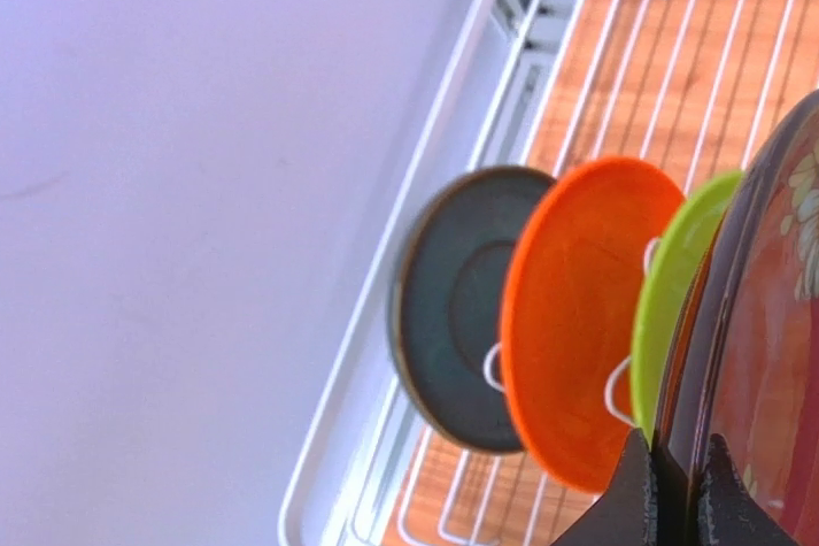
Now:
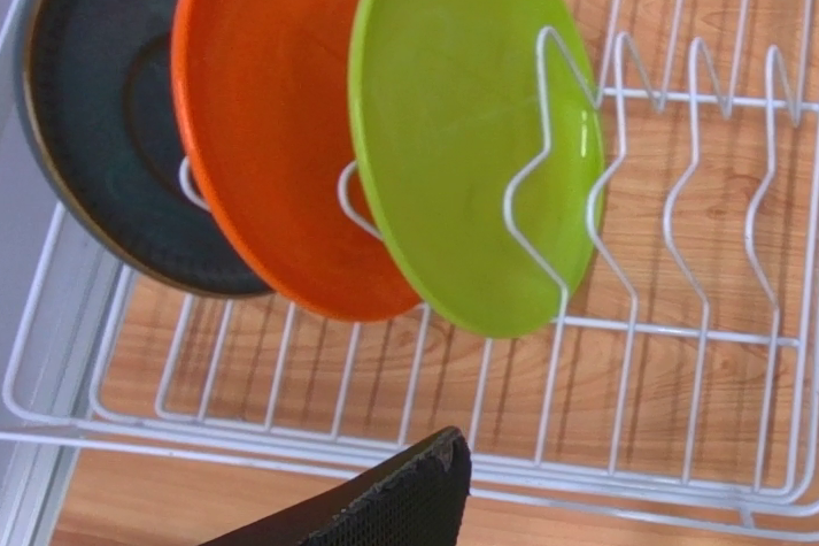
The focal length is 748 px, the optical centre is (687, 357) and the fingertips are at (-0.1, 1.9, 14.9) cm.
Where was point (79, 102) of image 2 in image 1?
[422, 298]
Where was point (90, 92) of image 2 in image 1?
[430, 291]
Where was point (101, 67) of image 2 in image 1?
[442, 272]
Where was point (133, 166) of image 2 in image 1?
[450, 351]
